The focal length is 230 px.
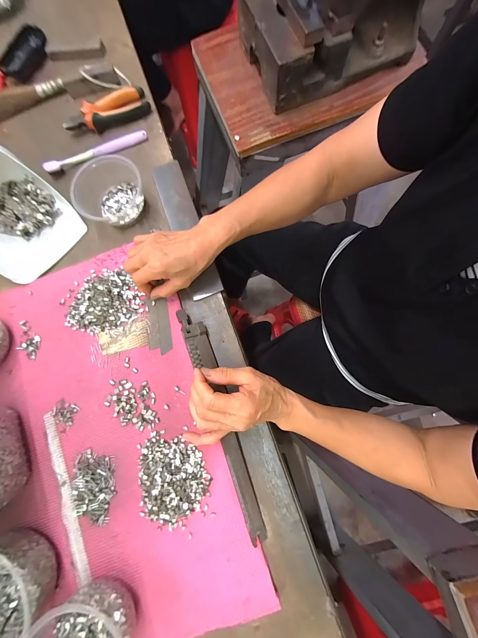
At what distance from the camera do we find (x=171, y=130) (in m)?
1.098

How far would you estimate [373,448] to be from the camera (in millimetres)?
283

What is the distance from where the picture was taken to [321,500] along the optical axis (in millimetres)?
789

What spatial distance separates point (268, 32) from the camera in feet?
1.258

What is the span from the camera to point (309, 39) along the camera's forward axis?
0.364m

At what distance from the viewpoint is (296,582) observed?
290 millimetres

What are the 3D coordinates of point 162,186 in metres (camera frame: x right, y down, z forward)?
(-0.131, -0.226, 0.397)

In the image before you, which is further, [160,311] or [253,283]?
[253,283]

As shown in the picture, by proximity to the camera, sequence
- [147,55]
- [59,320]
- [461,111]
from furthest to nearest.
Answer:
1. [147,55]
2. [59,320]
3. [461,111]

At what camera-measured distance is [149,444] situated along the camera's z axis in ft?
1.046

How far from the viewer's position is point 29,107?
44.3 centimetres

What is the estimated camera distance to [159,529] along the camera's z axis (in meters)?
0.301

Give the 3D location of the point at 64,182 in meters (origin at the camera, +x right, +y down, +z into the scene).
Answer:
(-0.314, -0.246, 0.417)

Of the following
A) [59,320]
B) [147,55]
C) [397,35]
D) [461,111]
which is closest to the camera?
[461,111]

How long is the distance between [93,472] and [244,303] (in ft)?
2.770

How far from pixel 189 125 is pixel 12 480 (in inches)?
52.06

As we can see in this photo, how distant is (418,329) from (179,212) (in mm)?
368

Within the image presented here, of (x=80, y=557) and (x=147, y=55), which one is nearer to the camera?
(x=80, y=557)

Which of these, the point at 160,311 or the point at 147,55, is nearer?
the point at 160,311

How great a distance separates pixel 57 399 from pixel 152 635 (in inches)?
12.47

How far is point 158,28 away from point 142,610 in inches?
55.63

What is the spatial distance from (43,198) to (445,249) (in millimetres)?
564

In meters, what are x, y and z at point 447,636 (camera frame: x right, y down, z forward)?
(0.425, 0.648, 0.472)
